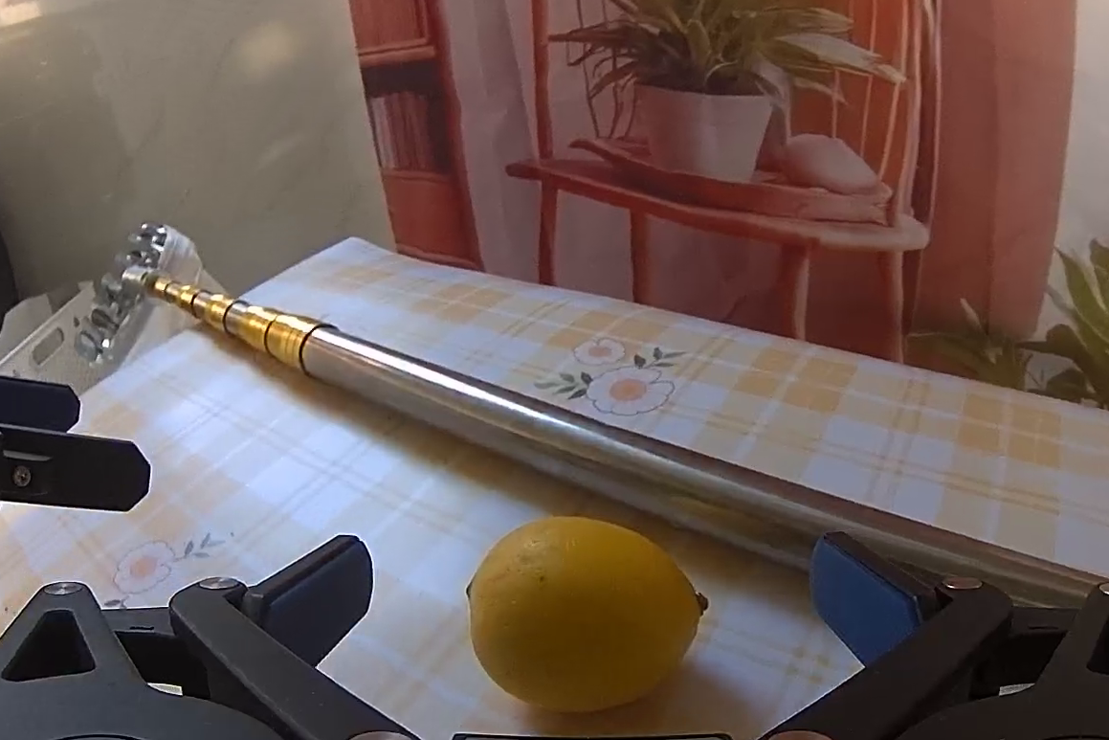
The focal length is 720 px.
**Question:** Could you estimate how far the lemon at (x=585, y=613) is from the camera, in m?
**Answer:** About 0.169 meters.

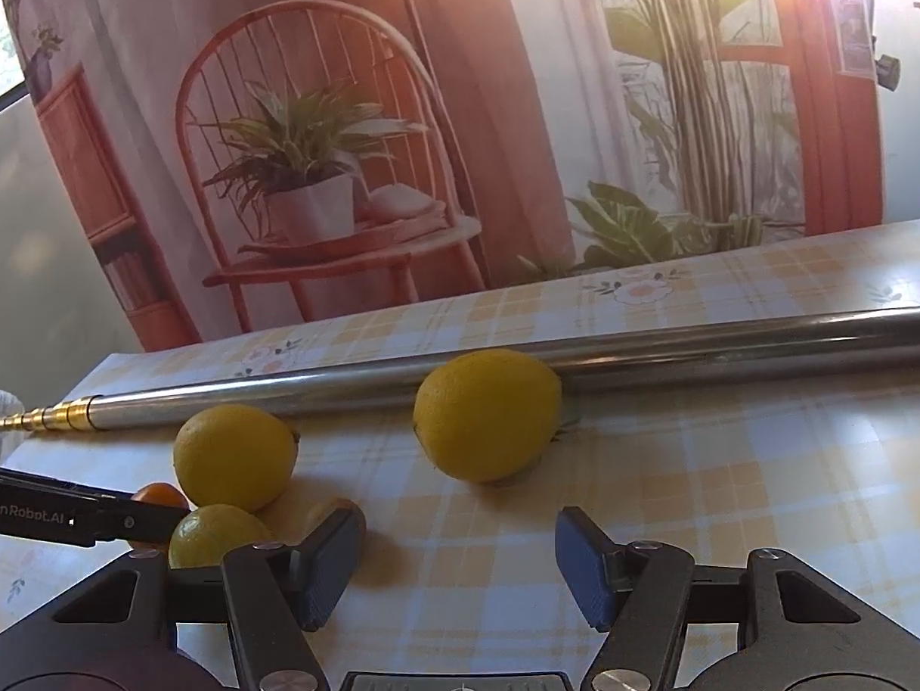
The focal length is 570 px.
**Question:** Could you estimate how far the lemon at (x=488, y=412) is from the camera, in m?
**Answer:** About 0.217 meters.

